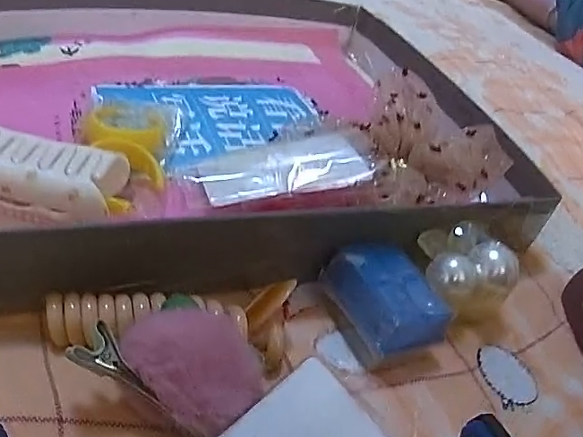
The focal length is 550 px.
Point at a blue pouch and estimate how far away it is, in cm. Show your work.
Position in the image: (389, 298)
Edges: (357, 245), (410, 351)
Size in pixels = √((410 − 357)² + (351 − 245)²) = 119 px
True size ≈ 4.2 cm
Depth = focal length × true size / size in pixels = 550 × 4.2 / 119 = 19.4 cm
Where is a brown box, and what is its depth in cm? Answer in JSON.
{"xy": [71, 262], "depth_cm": 16.4}
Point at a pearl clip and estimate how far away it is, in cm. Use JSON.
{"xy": [478, 267], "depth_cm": 20.0}
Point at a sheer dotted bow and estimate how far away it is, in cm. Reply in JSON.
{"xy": [438, 146], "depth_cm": 24.0}
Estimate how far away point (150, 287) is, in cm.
18.2
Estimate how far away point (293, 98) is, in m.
0.311
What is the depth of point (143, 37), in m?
0.333
